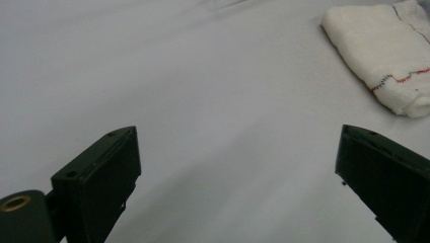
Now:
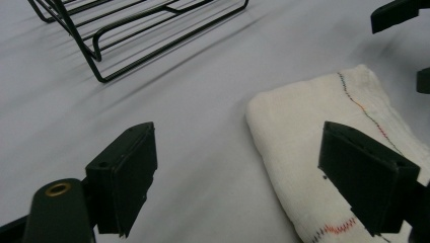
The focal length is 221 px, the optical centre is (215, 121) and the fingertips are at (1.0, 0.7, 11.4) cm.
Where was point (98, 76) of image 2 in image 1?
out of view
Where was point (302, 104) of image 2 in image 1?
[366, 16]
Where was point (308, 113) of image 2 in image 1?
[371, 23]
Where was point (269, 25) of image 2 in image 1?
out of view
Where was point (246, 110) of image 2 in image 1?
[324, 15]
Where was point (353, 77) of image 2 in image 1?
[403, 8]
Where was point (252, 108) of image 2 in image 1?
[329, 12]
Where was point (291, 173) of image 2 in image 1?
[362, 48]
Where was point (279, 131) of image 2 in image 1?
[351, 26]
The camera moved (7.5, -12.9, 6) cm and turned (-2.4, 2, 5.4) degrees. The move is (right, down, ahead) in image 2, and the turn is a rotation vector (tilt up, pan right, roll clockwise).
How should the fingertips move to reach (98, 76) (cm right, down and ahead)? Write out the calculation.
Match in image 1: out of view, so can't triangulate
Estimated depth ≈ 18.5 cm
Right of the camera = (x − centre x) × depth ÷ focal length = (98 − 215) × 18.5 ÷ 221 = -9.8 cm
Down from the camera = (y − centre y) × depth ÷ focal length = (76 − 121) × 18.5 ÷ 221 = -3.8 cm
From the fingertips = (right, down, depth) − fingertips = (-9.8, -3.8, 18.5) − (1.0, 0.7, 11.4) = (-10.8, -4.5, 7.1) cm
Between the fingers? no
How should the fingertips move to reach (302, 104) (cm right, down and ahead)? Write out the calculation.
Match in image 1: (366, 16)
Lens distortion: small
With the camera's turn undone = (366, 16) rotated by (2.4, -2, -5.4) degrees = (347, -7)
Parallax in y = -7 − 104 = -111 px
Pixels from centre = -7 − 121 = -128 px
Depth = (focal length × move down − pixels from centre × move ahead) ÷ parallax = (221 × (-12.9) − (-128) × 6) ÷ (-111) = (-2850.9 − (-768)) ÷ (-111) = -2082.9 ÷ (-111) = 18.8 cm
Right of the camera = (x − centre x) × depth ÷ focal length = (302 − 215) × 18.8 ÷ 221 = 7.4 cm
Down from the camera = (y − centre y) × depth ÷ focal length = (104 − 121) × 18.8 ÷ 221 = -1.4 cm
From the fingertips = (right, down, depth) − fingertips = (7.4, -1.4, 18.8) − (1.0, 0.7, 11.4) = (6.4, -2.1, 7.4) cm
Between the fingers? no
